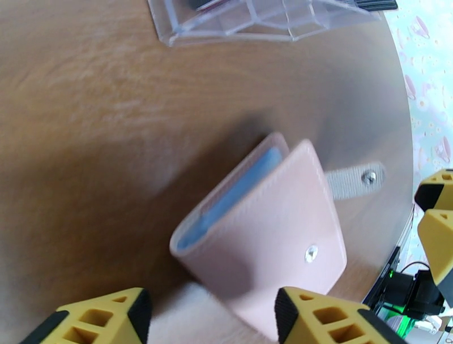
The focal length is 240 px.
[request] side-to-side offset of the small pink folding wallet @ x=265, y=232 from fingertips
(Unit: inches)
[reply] right by 0.7 inches
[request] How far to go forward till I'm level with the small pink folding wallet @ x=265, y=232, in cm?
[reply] about 1.8 centimeters
